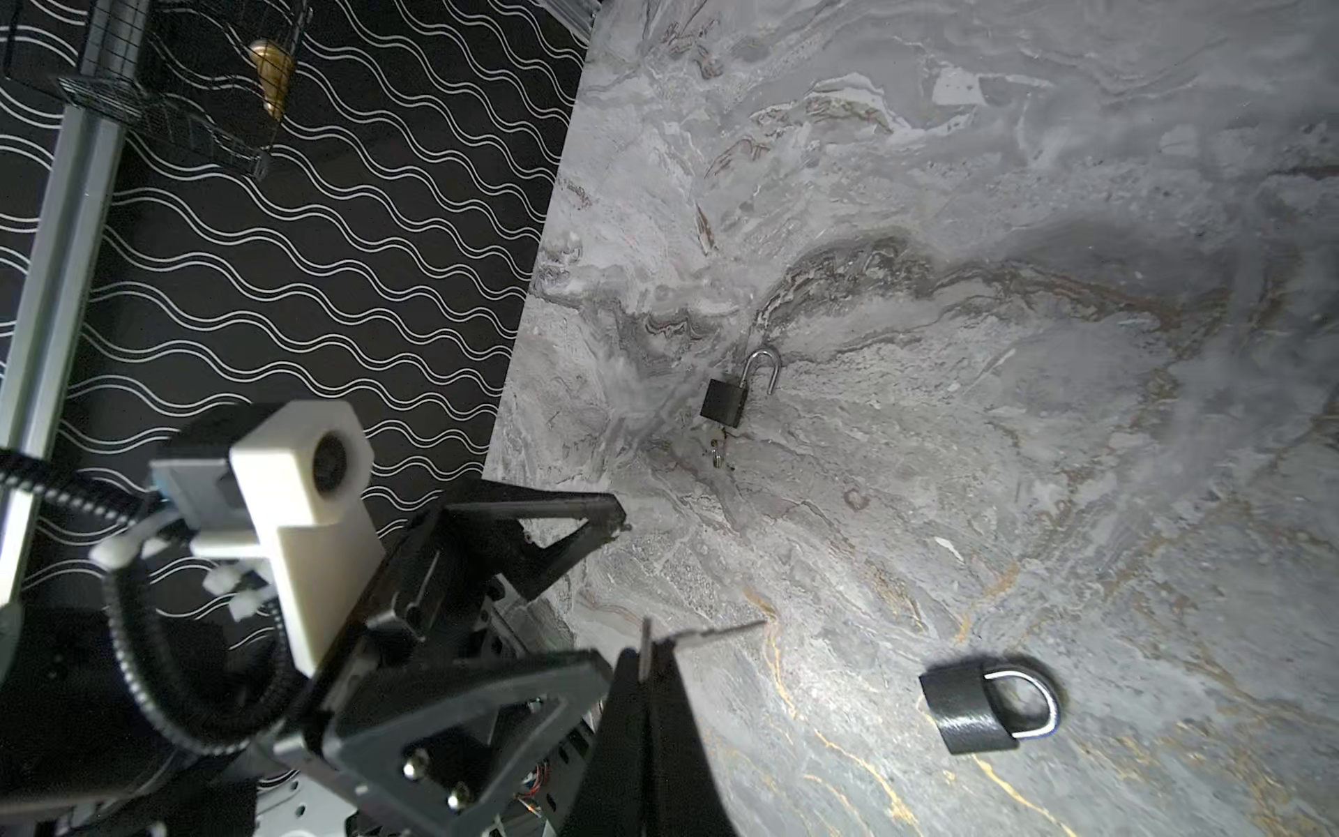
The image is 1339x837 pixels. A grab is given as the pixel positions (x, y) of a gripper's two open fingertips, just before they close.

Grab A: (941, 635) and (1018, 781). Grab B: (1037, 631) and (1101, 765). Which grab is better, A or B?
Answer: A

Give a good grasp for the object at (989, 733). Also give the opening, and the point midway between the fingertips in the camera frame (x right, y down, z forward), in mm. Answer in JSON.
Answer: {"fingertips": [[961, 633], [1027, 777]], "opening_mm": 54, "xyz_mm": [160, 127, 216]}

